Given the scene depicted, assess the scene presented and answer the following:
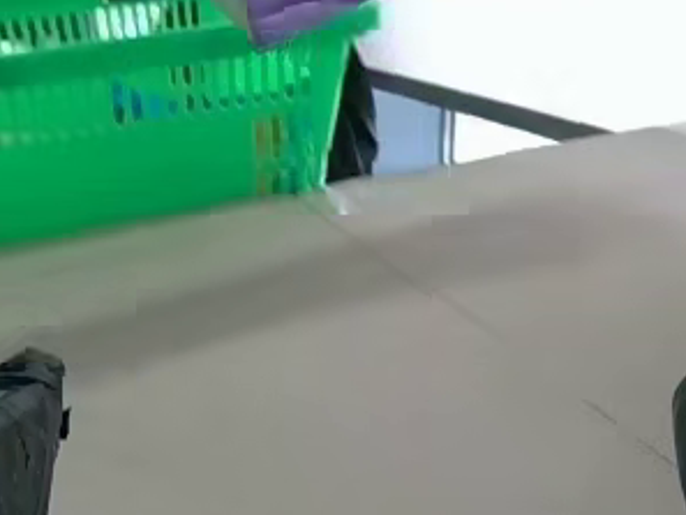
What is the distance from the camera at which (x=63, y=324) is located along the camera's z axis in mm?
482

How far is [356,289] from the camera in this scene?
52.7 cm

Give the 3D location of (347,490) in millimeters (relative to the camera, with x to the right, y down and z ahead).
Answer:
(2, 91, 350)

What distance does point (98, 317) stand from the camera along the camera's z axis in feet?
1.60

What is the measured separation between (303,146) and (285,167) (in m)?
0.02

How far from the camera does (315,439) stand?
382 millimetres

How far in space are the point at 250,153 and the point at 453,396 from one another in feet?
1.01

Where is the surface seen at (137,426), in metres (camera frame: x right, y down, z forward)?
(-0.090, 0.074, 0.391)

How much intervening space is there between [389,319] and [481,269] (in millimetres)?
85

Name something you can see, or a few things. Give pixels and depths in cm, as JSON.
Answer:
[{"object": "green basket", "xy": [79, 118], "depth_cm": 59.6}]

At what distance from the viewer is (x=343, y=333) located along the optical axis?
1.558 ft

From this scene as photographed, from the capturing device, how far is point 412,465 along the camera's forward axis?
0.37 metres

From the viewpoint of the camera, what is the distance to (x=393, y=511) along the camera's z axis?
1.111 ft

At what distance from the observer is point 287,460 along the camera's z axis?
1.209 ft
